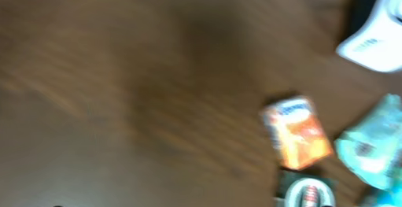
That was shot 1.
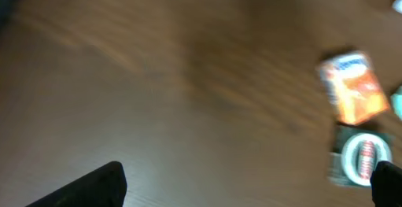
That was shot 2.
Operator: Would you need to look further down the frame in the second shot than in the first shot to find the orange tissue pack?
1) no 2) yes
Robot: 1) no
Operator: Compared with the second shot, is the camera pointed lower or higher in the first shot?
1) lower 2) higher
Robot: 2) higher
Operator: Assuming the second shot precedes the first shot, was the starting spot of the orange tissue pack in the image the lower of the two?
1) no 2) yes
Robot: 1) no
